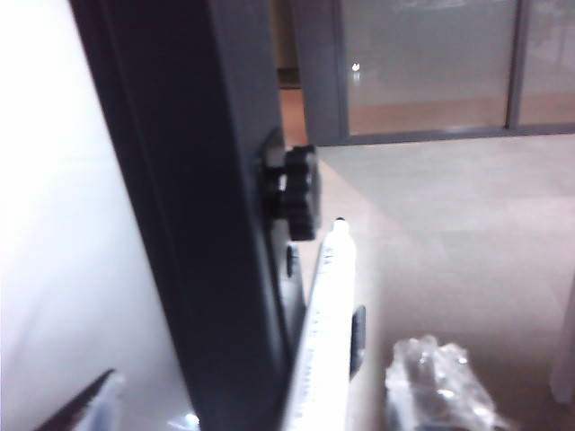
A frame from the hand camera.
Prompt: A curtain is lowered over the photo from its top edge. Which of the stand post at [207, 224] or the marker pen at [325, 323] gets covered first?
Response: the stand post

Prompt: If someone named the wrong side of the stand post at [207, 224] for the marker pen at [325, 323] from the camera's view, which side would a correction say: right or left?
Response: right

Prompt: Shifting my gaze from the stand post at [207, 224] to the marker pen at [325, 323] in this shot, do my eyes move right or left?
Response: right

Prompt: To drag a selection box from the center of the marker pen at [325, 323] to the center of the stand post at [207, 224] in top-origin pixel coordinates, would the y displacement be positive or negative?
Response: negative

